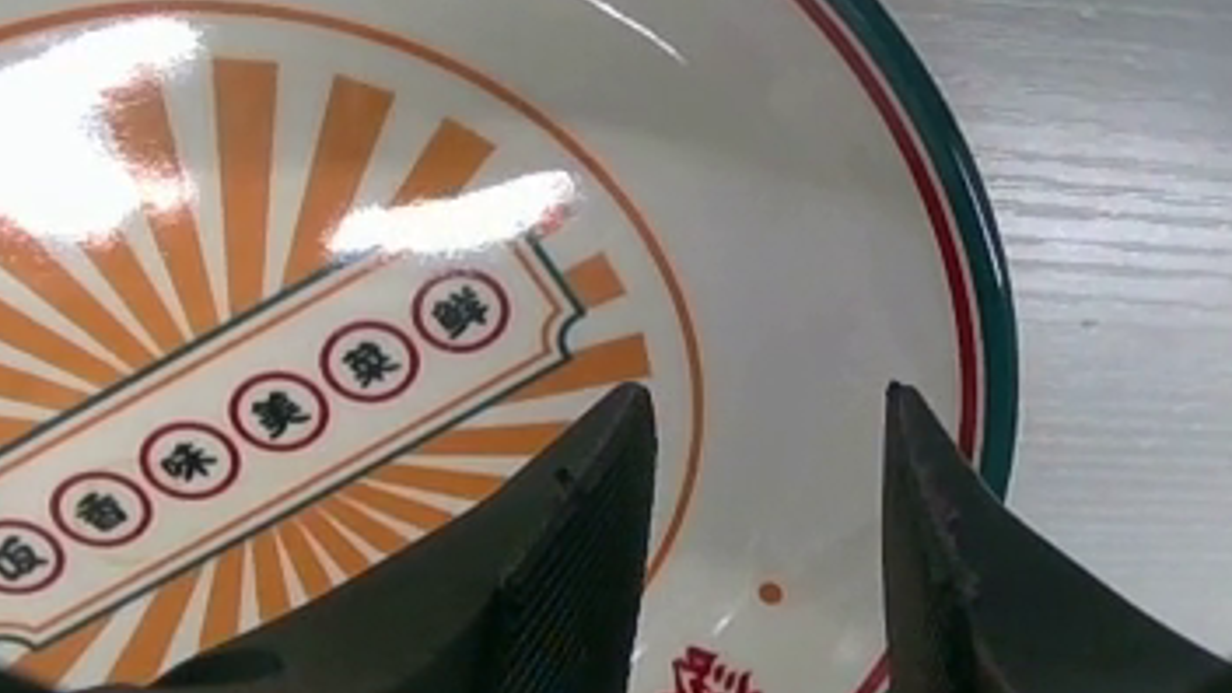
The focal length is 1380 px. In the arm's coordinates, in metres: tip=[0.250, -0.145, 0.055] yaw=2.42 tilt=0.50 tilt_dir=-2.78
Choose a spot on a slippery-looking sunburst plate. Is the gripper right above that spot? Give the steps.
Slippery-looking sunburst plate: at (222, 243)
Spot straight below the gripper: (695, 245)
Error right in the picture ~ -0.059 m
Error up in the picture ~ 0.007 m
Picture right, in the arm's axes = (cos(yaw), sin(yaw)) = (cos(2.42), sin(2.42)) = (-0.751, 0.661)
Picture up, in the arm's axes = (-sin(yaw), cos(yaw)) = (-0.661, -0.751)
Move = error right * picture right + error up * picture up = -0.059 * (-0.751, 0.661) + 0.007 * (-0.661, -0.751) = (0.040, -0.044) m
Target = tip + move = (0.250, -0.145) + (0.040, -0.044) = (0.290, -0.189) m
Length of the move = sqrt(0.040**2 + (-0.044)**2) = 0.059 m
Lined up (within 0.02 m)? 0.059 >= 0.02, so no
